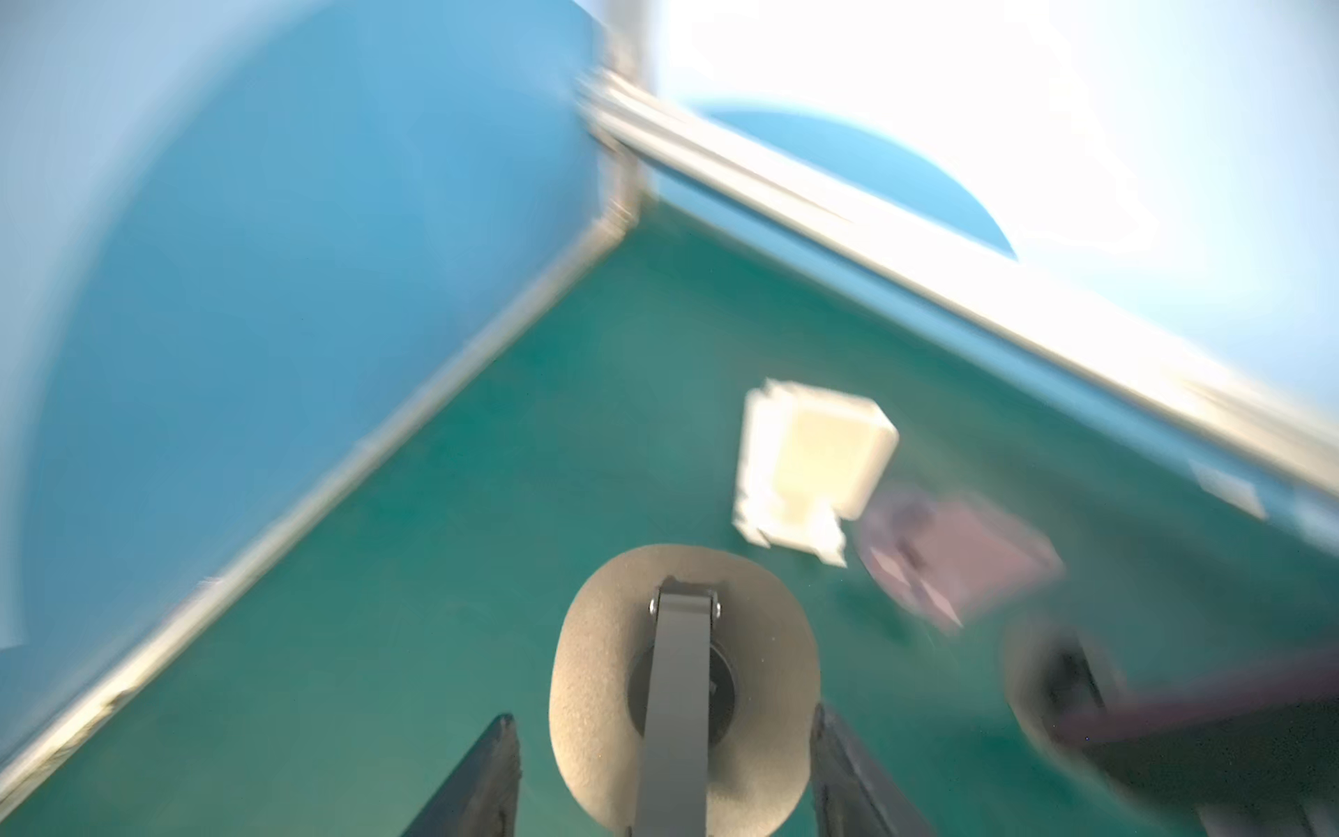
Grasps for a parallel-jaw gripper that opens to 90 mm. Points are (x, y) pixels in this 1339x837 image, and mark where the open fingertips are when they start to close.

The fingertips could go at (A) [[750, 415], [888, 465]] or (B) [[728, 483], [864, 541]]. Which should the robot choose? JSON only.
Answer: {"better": "A", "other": "slips"}

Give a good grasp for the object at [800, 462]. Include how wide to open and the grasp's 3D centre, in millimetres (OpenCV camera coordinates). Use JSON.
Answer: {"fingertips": [[748, 432], [883, 453]], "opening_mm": 86, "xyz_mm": [97, -12, 292]}

